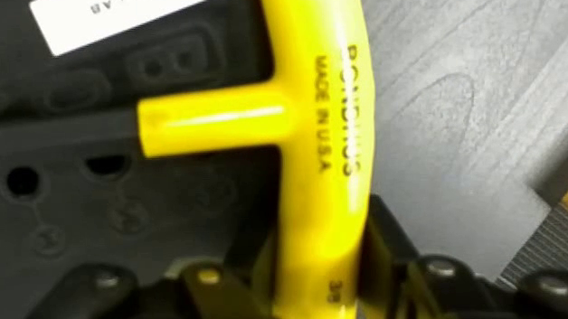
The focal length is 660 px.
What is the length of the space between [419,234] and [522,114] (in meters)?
0.054

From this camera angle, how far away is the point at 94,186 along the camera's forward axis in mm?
147

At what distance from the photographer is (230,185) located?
0.154 meters

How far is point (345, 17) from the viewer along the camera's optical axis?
0.135 metres

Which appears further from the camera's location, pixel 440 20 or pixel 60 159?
pixel 440 20

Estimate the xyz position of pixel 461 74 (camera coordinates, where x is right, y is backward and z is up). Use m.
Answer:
(0.057, -0.231, 0.028)

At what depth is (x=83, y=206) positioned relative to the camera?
0.149 meters

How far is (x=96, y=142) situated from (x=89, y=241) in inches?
1.10

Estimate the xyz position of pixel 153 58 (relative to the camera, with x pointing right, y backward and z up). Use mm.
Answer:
(-28, -142, 22)

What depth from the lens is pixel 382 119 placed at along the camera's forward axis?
0.741 ft

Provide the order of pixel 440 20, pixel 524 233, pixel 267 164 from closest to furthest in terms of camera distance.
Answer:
pixel 267 164 < pixel 440 20 < pixel 524 233

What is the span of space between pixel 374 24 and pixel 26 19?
11.4cm

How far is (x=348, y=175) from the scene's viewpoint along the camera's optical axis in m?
0.140

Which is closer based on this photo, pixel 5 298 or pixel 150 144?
pixel 150 144

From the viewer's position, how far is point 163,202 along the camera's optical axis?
0.499 ft

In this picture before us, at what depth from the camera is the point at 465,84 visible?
23.3cm

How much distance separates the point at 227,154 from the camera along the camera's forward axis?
0.495 ft

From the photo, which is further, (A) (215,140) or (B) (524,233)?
(B) (524,233)

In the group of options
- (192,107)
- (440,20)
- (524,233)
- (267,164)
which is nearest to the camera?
(192,107)

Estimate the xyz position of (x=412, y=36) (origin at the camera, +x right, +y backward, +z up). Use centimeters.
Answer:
(4.0, -21.9, 3.9)

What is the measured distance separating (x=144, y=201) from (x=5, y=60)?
0.044 metres

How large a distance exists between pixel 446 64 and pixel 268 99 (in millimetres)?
109

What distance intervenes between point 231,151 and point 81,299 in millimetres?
53
